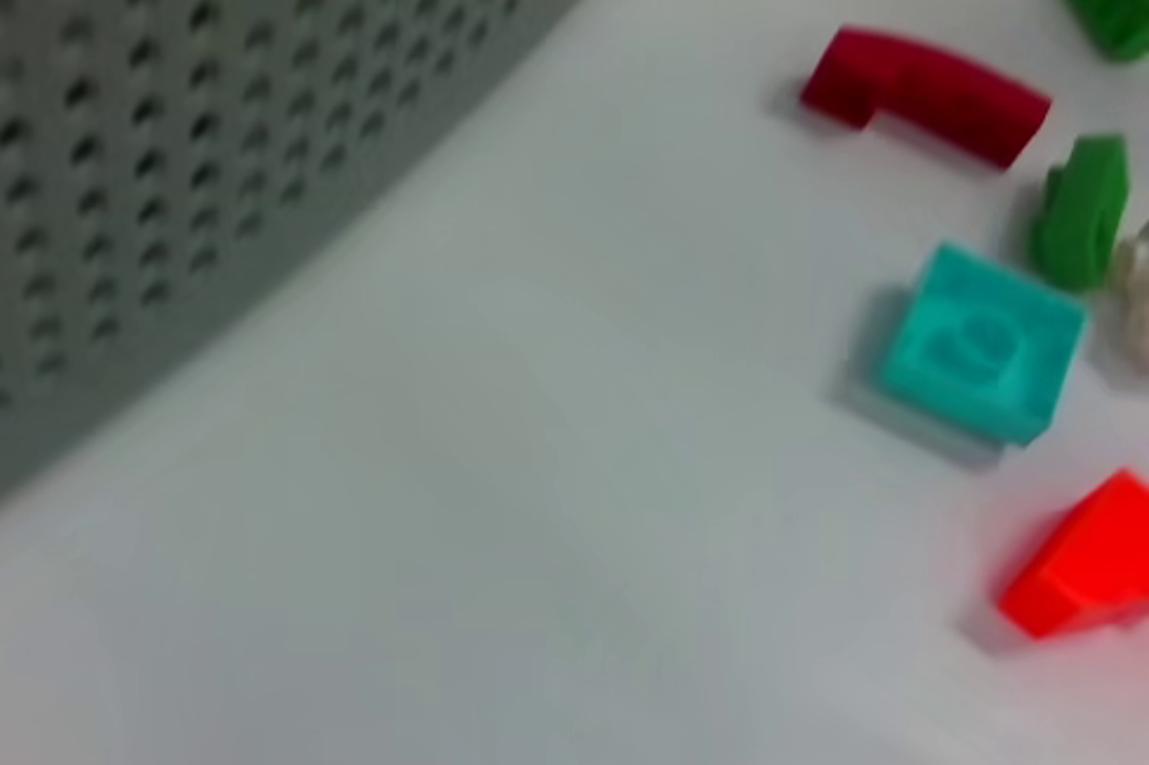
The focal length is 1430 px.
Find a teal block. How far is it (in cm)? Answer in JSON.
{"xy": [980, 349], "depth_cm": 27.9}
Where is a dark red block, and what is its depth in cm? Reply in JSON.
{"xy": [926, 92], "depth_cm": 31.4}
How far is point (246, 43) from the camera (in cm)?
19.7
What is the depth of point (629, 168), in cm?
30.4
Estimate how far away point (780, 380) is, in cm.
28.4
